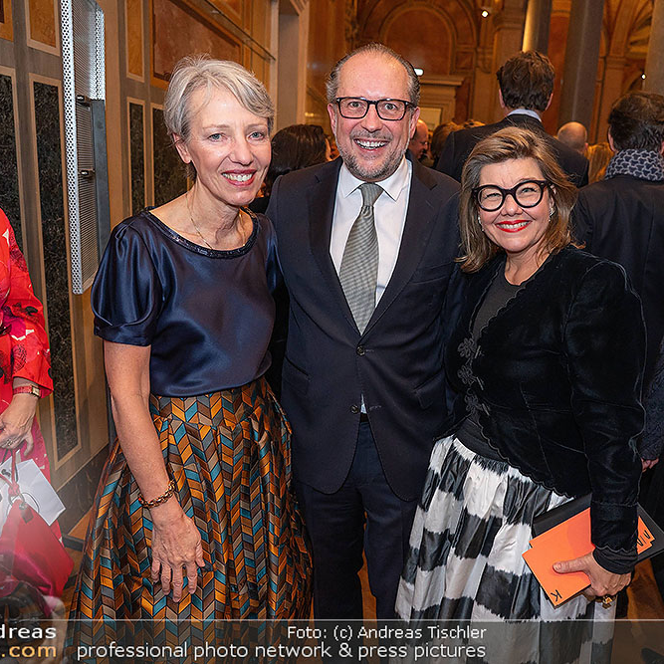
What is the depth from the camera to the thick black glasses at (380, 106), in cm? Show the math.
Edge pixels: (334, 104), (416, 107)
Physical span across the line of sight ≈ 16.2 cm
Span in pixels = √((416 - 334)² + (107 - 104)²) = 82 px
Focal length ≈ 660 px
Depth = focal length × physical span / span in pixels = 660 × 16.2 / 82 = 130.4 cm
